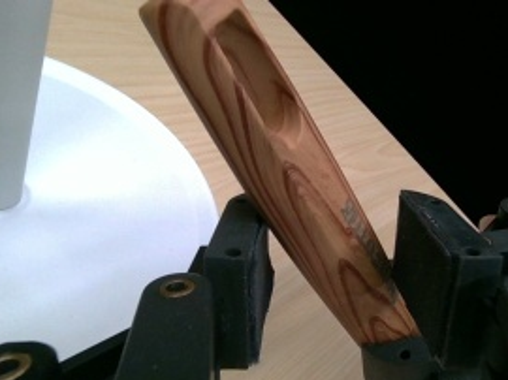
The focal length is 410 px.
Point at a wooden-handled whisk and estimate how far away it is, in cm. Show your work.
Position in the image: (285, 160)
Edge pixels: (244, 190), (324, 143)
Span in pixels = sqrt((324 - 244)**2 + (190 - 143)**2) = 93 px
True span ~ 2.1 cm
Distance from the camera = focal length * true span / span in pixels = 410 * 2.1 / 93 = 9.3 cm
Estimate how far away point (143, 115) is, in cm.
25.2
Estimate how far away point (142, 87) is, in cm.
28.5
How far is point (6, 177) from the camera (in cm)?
16.2
